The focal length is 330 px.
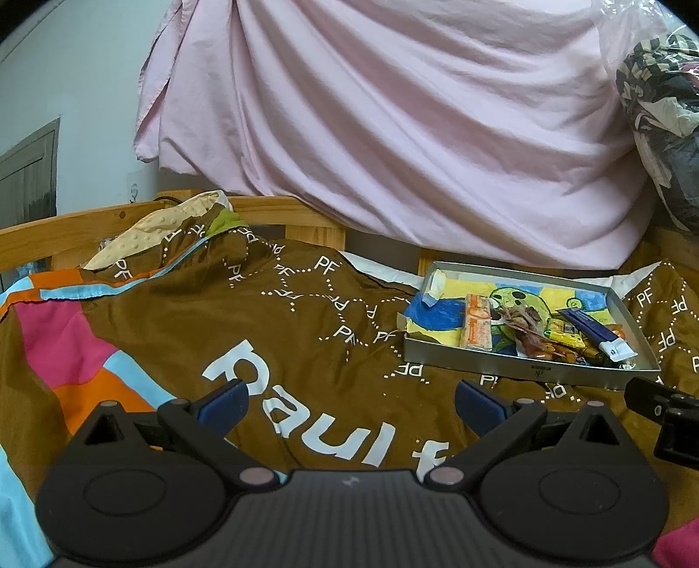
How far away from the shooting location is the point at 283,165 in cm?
56.9

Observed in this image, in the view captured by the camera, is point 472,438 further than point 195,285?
No

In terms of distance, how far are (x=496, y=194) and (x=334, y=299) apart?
1.153 feet

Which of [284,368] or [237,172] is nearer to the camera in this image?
[284,368]

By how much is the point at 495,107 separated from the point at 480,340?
1.488 feet

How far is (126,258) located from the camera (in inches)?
13.36

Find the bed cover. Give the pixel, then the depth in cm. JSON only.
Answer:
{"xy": [219, 315], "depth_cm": 32.7}

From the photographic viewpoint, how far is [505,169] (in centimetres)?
52.5

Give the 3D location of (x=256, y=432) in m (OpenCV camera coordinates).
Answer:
(-0.073, 0.098, 0.226)

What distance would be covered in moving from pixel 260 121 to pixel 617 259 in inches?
30.73

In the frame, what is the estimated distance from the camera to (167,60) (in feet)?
1.517

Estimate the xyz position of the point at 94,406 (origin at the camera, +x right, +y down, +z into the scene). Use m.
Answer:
(-0.187, 0.074, 0.170)

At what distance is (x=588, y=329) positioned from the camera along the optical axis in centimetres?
35.0

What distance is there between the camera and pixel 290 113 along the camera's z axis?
523mm

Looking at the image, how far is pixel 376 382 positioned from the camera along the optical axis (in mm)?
345

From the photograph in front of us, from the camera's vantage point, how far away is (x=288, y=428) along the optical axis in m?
0.243

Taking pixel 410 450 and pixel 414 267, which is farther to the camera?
pixel 414 267

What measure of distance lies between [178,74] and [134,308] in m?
0.540
